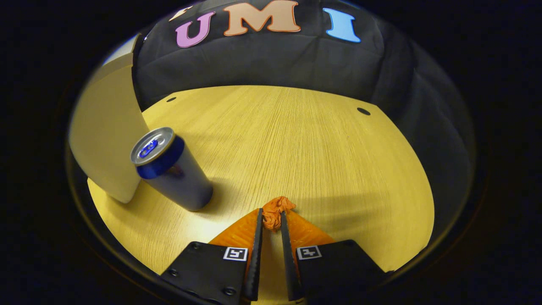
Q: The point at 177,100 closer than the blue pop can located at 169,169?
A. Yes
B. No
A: B
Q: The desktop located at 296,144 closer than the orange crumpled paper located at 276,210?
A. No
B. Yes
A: A
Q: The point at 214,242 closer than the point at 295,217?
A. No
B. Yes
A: B
